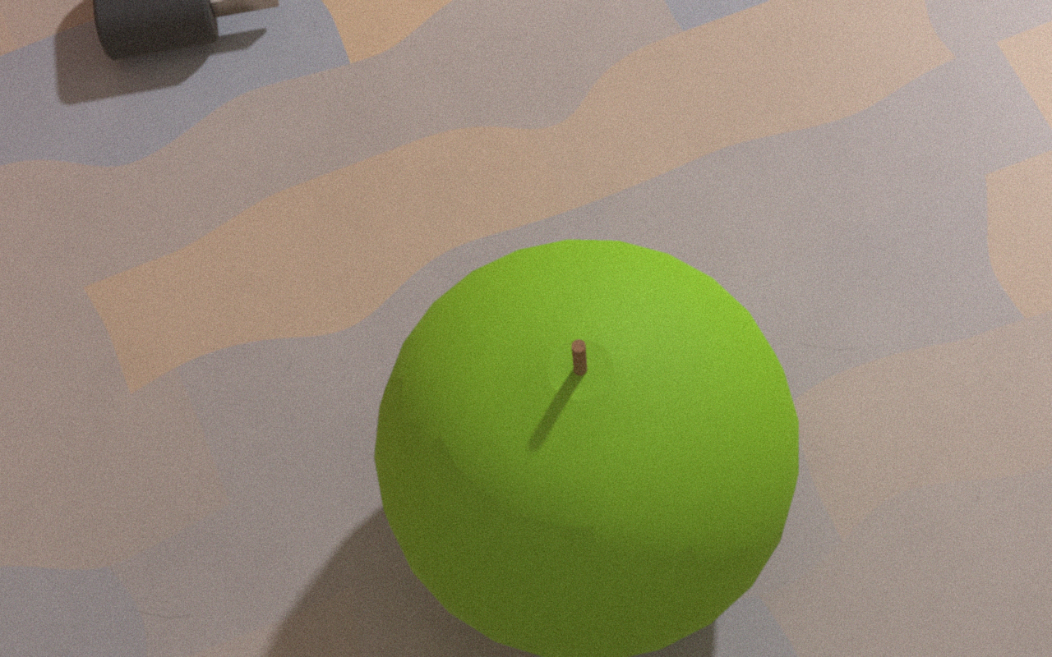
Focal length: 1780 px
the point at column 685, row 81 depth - 43.8 cm
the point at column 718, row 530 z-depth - 32.4 cm
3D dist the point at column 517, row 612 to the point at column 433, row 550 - 1.9 cm
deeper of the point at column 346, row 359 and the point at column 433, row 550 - the point at column 346, row 359
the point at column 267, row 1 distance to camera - 44.6 cm
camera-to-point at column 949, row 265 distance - 41.2 cm
